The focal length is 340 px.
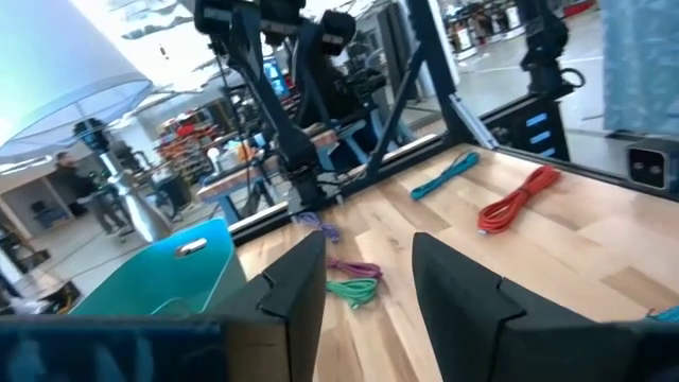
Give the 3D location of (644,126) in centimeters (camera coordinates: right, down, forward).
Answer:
(211.4, -47.0, 237.2)

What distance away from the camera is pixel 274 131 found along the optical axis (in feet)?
2.318

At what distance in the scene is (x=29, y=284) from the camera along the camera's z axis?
3532mm

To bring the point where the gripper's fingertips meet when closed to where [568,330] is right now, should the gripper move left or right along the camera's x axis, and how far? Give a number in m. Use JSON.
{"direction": "right", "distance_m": 0.020}

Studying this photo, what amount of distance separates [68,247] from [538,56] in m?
6.213

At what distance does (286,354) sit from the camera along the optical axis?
2.38 inches

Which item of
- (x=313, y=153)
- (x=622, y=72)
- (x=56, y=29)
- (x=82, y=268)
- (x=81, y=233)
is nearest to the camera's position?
(x=56, y=29)

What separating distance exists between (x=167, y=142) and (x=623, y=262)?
5453 millimetres

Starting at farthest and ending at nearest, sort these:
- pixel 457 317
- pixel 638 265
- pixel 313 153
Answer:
pixel 313 153, pixel 638 265, pixel 457 317

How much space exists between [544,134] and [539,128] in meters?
0.019

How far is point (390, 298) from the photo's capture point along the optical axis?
402 millimetres

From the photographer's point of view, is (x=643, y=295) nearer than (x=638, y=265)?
Yes

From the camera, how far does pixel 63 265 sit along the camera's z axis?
4.616 m

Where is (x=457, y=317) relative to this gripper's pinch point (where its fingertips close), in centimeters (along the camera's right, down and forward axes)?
(1.5, 0.8, -3.5)

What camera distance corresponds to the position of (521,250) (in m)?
0.382

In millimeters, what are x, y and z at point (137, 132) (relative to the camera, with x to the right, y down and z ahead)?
(-2902, -879, 4838)

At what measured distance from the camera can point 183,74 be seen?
188.54 inches

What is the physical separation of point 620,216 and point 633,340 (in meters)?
0.426

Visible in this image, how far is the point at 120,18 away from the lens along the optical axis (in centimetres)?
447.9

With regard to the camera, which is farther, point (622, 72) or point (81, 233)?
point (81, 233)

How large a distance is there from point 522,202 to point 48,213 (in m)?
6.339

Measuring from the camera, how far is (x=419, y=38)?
72.8 centimetres

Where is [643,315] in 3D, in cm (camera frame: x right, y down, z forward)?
(23.1, 9.3, 26.1)

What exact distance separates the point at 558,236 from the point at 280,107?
0.542m

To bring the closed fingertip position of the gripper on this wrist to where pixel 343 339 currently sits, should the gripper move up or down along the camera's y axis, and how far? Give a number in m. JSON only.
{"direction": "down", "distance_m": 0.139}

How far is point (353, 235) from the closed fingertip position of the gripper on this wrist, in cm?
48.6

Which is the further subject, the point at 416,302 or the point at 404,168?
the point at 404,168
